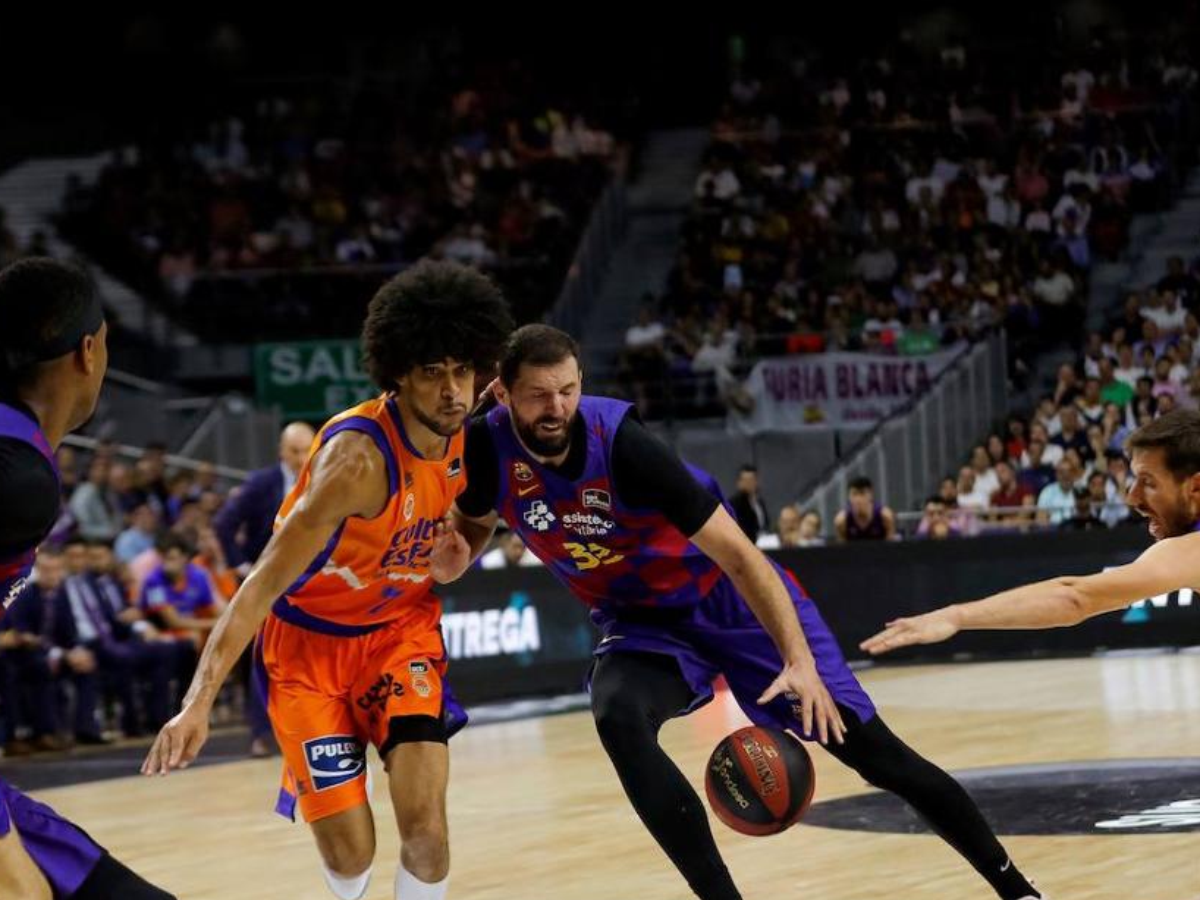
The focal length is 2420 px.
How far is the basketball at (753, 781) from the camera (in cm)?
610.5
